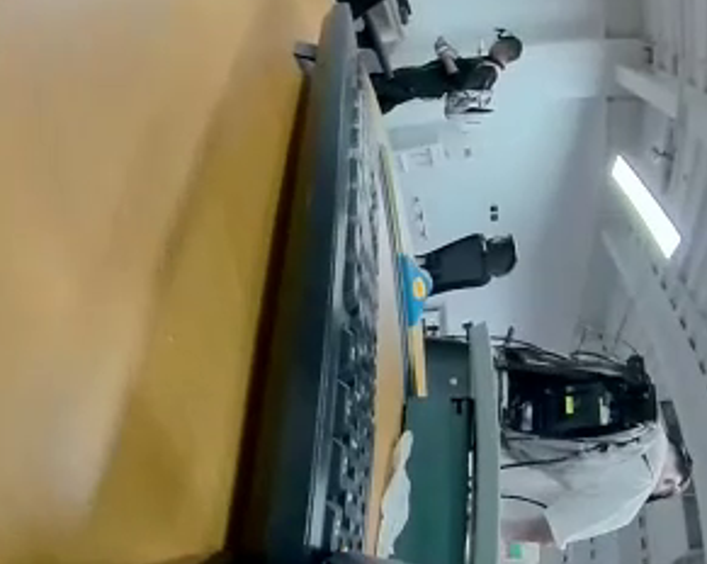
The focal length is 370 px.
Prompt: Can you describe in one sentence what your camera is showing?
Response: The view is turned on its side and shows a dark keyboard on a yellowish-brown table up close, with people standing in a white-walled room behind it and a lit ceiling light overhead.

Prompt: Estimate the real-world distance between the spot at pixel (611, 504) and the keyboard at (324, 254).
Response: 1.105m

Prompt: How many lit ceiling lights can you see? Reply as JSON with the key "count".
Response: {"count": 1}

Prompt: what depth is the keyboard at (324, 254) at
Response: 0.134m

